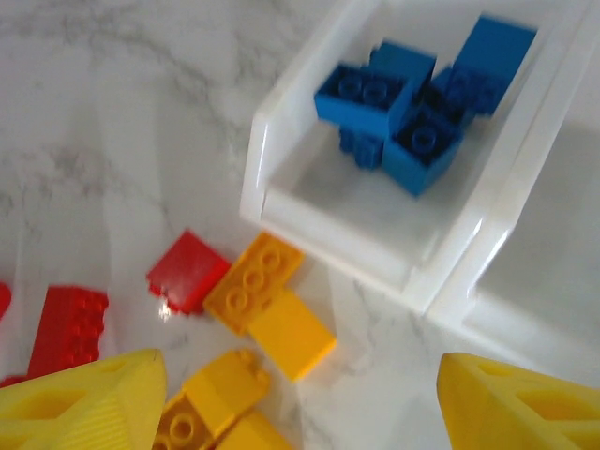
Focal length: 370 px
[request] Give me the in-plane correction for aiming the gripper at the blue legos at (413,102).
[reply] Right: 2.5 inches, up: 1.9 inches.
